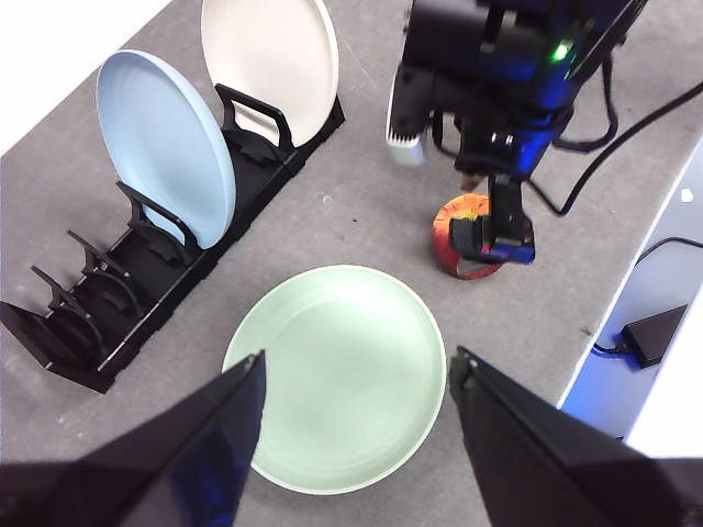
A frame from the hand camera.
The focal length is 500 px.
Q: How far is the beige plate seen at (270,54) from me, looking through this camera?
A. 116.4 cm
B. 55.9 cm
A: B.
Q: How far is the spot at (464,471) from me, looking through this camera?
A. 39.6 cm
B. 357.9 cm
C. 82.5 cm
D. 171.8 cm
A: A.
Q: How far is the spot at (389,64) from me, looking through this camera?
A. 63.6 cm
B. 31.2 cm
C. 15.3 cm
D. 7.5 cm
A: A.
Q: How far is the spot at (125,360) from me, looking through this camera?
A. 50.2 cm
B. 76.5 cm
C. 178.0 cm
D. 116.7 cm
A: A.
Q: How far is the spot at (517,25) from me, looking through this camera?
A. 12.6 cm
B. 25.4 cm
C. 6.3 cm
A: B.
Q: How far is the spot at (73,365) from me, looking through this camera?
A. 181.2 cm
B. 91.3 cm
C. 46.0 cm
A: C.
